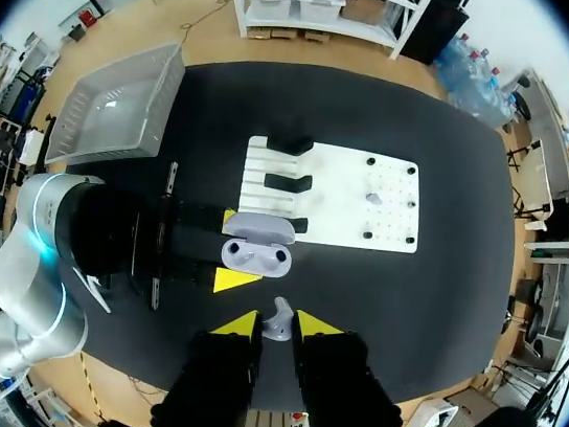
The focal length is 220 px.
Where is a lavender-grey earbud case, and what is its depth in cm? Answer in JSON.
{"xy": [256, 252], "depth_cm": 15.2}
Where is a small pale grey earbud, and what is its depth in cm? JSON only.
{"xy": [275, 328], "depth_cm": 10.4}
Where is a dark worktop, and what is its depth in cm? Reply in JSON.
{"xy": [436, 263], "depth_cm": 33.1}
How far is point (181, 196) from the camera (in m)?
0.33
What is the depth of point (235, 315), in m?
0.32
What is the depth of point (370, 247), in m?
0.33
